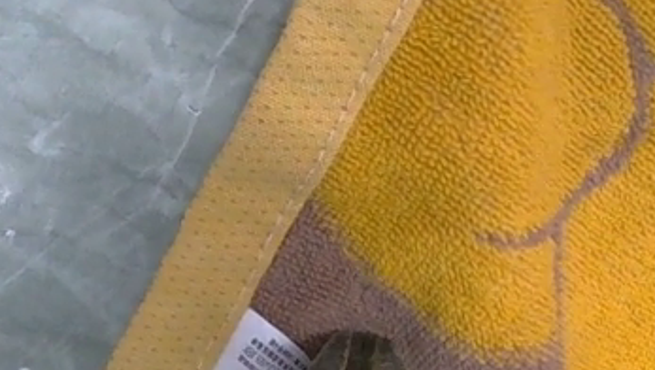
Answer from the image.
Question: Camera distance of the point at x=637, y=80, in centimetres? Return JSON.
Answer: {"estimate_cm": 14.5}

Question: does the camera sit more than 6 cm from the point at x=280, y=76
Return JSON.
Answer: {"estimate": true}

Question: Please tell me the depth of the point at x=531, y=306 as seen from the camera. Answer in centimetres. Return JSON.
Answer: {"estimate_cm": 14.9}

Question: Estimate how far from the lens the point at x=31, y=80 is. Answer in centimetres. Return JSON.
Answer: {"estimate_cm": 12.8}

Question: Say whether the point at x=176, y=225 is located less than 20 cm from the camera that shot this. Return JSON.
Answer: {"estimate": true}

